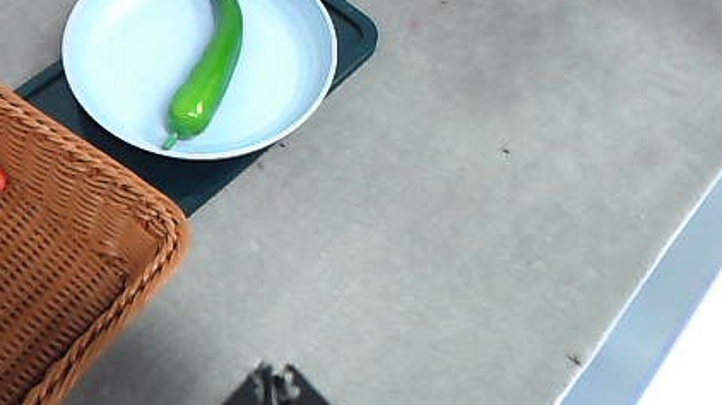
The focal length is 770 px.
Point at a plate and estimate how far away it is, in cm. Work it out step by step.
Pixel: (139, 28)
Edges: (62, 52), (336, 52)
Size in pixels = 336 - 62 = 274 px
Actual size ≈ 20.2 cm
Distance from the camera = focal length · actual size / size in pixels = 770 · 20.2 / 274 = 56.8 cm
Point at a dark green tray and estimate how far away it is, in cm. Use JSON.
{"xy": [189, 181], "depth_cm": 54.2}
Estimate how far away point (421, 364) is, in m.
0.490
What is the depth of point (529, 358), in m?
0.495
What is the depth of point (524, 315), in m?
0.509
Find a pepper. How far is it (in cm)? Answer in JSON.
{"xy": [192, 106], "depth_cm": 54.1}
